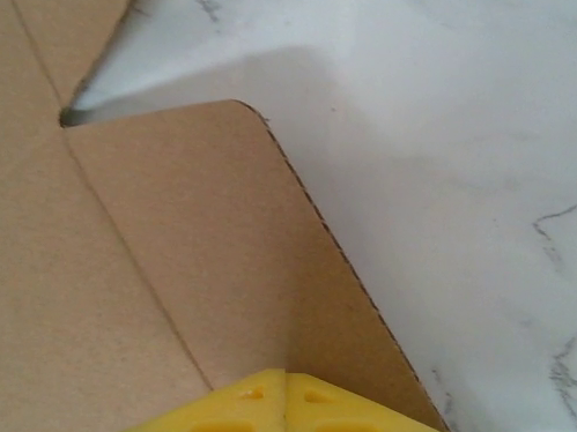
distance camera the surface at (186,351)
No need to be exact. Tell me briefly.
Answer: It's roughly 4 inches from the lens.
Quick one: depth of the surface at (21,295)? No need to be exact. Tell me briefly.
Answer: 5 inches, roughly.
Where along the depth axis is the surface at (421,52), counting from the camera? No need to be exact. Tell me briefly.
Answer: Depth: 4 inches.
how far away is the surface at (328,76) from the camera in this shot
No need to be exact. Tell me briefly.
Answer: 4 inches.
